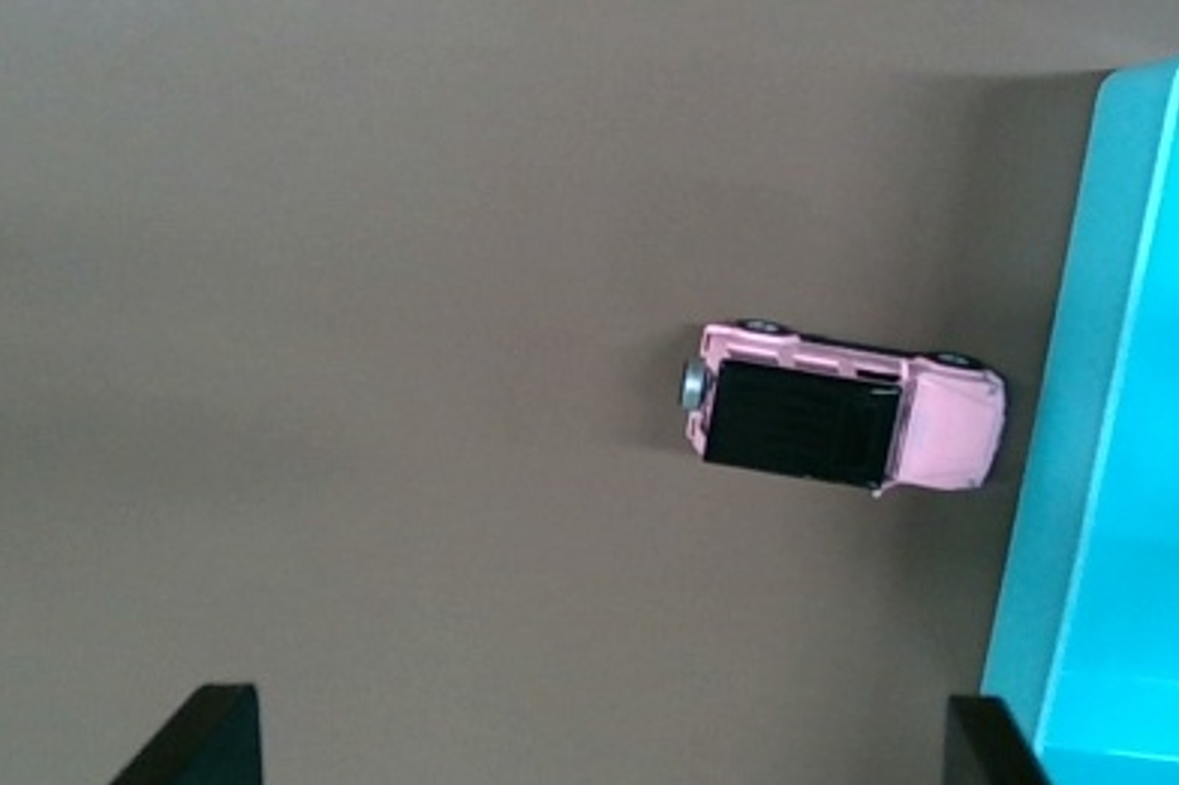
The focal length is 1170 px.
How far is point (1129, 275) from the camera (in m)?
0.35
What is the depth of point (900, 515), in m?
0.50
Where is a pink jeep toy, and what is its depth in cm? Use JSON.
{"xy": [786, 404], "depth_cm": 44.7}
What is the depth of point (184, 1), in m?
0.46
